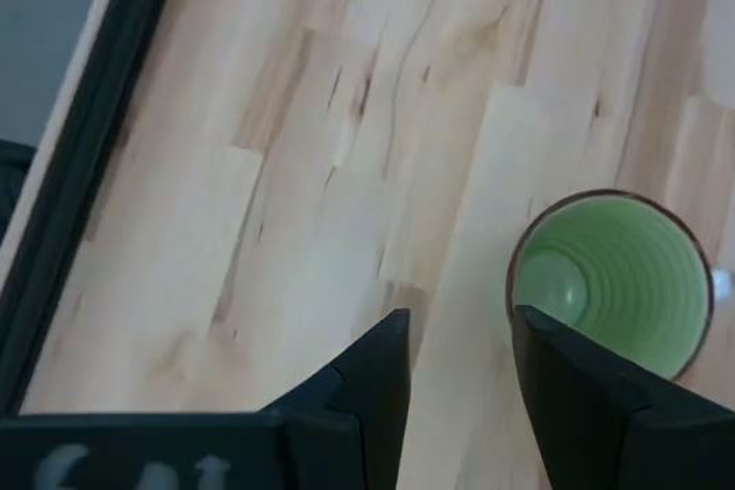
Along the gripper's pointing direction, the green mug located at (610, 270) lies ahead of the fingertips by 129 mm.
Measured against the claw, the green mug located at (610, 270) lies right.
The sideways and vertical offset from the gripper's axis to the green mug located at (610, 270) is 95 mm right and 38 mm down.
